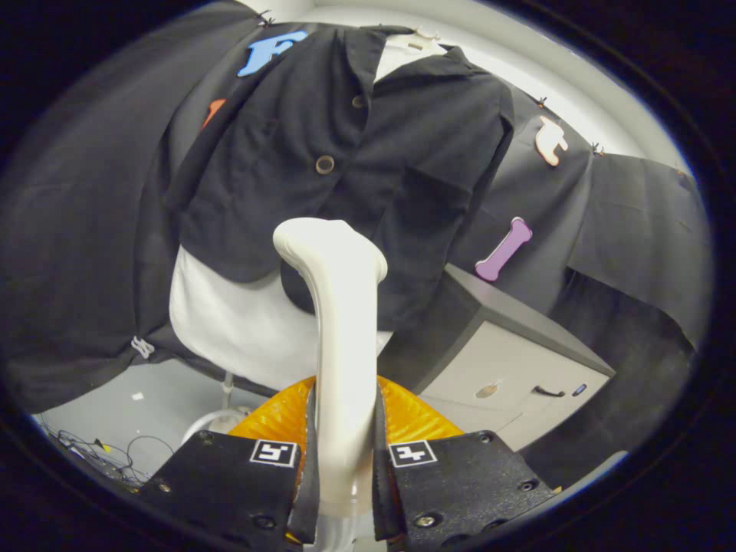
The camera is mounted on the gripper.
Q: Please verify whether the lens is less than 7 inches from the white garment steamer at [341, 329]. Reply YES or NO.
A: YES.
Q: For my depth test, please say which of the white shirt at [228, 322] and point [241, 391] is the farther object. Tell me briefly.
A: Point [241, 391] is the more distant one.
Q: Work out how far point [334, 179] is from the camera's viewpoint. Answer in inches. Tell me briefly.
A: Looks like 10.5 inches.
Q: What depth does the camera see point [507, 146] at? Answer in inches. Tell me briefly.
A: The camera is 11.9 inches from point [507, 146].
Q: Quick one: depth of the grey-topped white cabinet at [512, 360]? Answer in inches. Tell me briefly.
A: It's roughly 10.7 inches from the lens.
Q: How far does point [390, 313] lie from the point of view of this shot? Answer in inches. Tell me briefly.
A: The depth is 12.7 inches.
